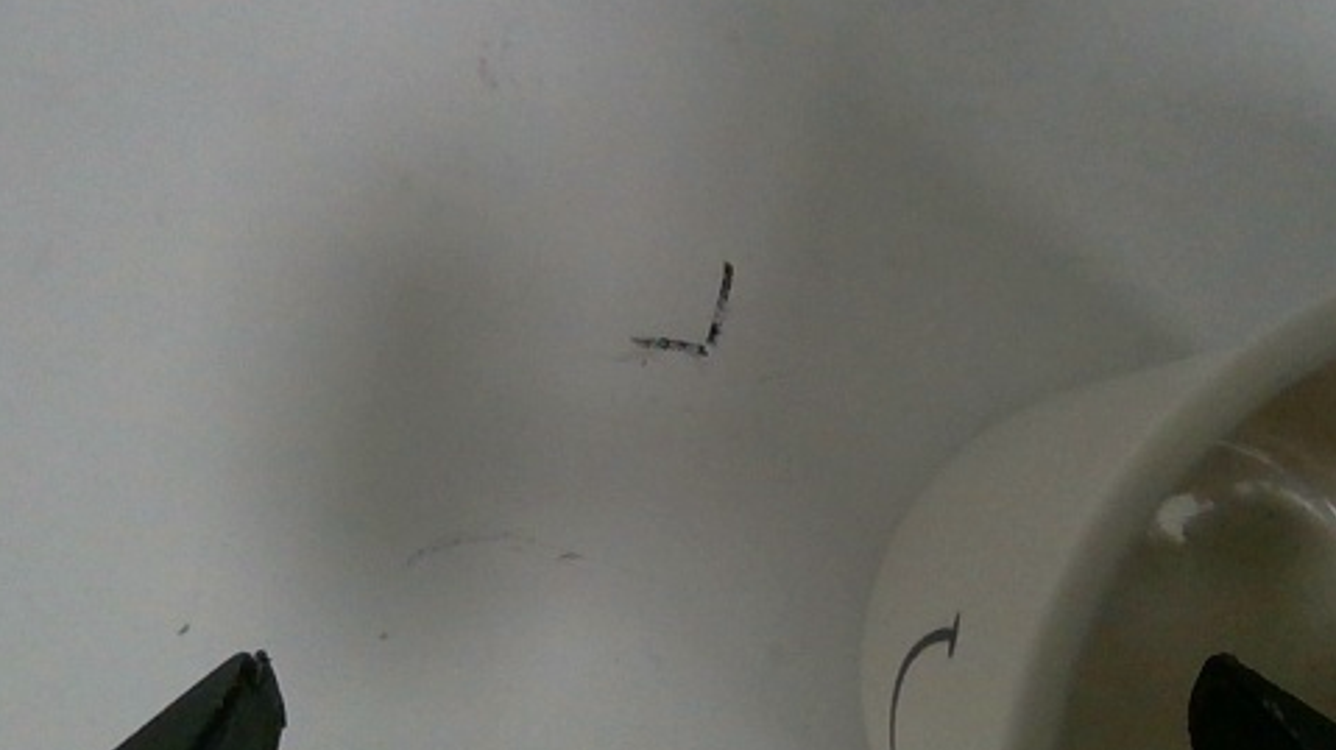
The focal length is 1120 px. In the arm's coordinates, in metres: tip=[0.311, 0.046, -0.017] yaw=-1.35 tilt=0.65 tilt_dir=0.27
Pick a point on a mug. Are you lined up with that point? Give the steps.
Mug: pixel (1284, 503)
Going straight down, the gripper lands at: (678, 626)
Offset right in the image ≈ 0.085 m
Offset up in the image ≈ 0.020 m
Image right, in the arm's axes = (cos(yaw), sin(yaw)) = (cos(-1.35), sin(-1.35)) = (0.219, -0.976)
Image up, in the arm's axes = (-sin(yaw), cos(yaw)) = (0.976, 0.219)
Move = offset right * image right + offset up * image up = 0.085 * (0.219, -0.976) + 0.020 * (0.976, 0.219) = (0.038, -0.079) m
Goal = tip + move = (0.311, 0.046) + (0.038, -0.079) = (0.349, -0.033) m
Distance to move = sqrt(0.038^2 + (-0.079)^2) = 0.088 m
Lined up (within 0.02 m)? 0.088 >= 0.02, so no
